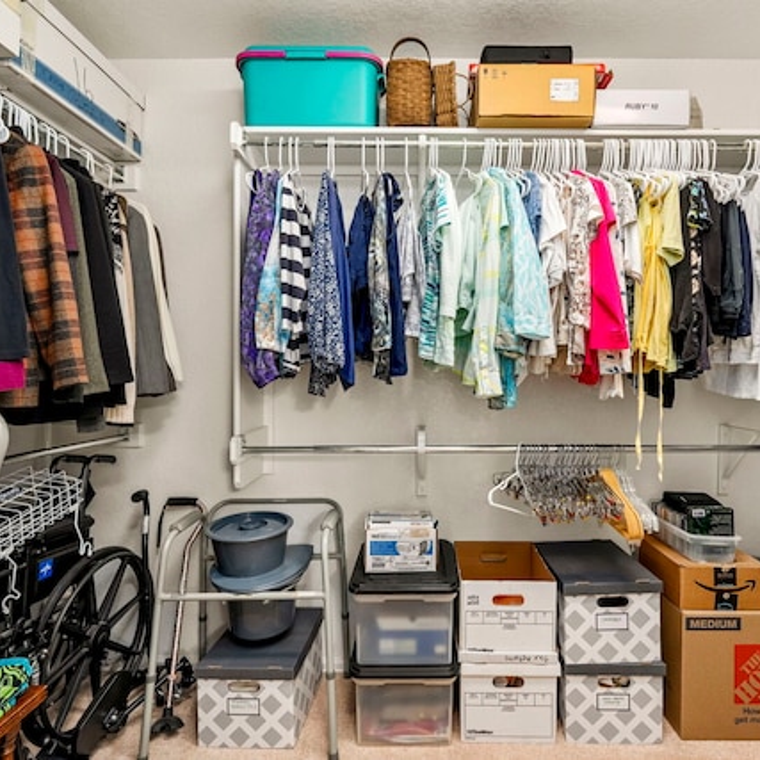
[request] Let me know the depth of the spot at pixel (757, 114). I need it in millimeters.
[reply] 2408
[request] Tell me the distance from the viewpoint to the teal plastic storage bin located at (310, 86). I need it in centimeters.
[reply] 206.8
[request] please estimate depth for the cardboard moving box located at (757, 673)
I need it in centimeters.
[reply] 198.2
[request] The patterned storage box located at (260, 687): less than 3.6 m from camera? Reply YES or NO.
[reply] YES
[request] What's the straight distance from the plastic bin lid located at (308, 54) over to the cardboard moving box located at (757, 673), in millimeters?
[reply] 2375
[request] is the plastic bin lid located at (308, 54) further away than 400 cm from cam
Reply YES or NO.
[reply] NO
